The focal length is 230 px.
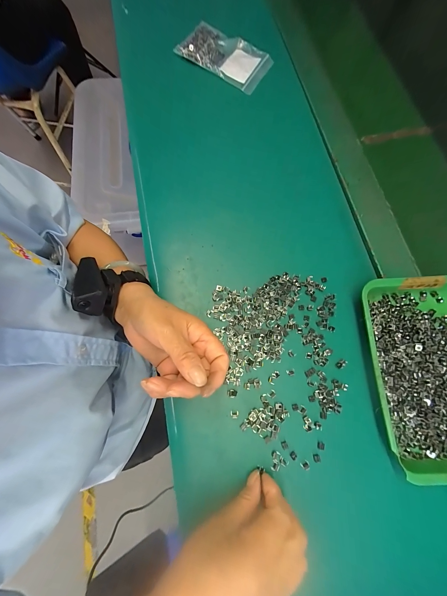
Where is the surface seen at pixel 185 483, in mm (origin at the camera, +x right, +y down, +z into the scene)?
(-38, 186, 229)

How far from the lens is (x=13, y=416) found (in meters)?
0.17

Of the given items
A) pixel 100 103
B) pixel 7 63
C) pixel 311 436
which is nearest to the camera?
pixel 311 436

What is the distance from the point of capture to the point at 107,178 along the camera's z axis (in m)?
0.78

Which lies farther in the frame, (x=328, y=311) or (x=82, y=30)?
(x=82, y=30)

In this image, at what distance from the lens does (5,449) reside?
16.4 cm

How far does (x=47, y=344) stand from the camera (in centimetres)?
20.0

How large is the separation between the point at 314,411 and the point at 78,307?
27.6 centimetres

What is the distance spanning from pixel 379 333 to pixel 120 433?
39.8 centimetres

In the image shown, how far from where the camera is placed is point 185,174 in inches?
30.98

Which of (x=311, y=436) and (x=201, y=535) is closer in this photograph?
(x=201, y=535)

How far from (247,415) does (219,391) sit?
0.04 meters

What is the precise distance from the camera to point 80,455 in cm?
21.7

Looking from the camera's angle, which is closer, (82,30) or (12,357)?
(12,357)

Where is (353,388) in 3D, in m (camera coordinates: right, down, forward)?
(0.151, 0.106, 0.266)

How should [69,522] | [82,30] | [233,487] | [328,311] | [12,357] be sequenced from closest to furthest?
[12,357], [233,487], [328,311], [69,522], [82,30]

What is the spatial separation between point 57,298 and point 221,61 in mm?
465

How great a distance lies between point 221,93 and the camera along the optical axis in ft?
1.42

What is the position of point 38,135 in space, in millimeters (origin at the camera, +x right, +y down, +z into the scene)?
(-1009, -888, 1253)

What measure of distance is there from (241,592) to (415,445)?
224 millimetres

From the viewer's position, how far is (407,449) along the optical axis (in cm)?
25.2

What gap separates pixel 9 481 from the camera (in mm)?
163

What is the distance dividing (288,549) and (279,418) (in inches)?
3.89
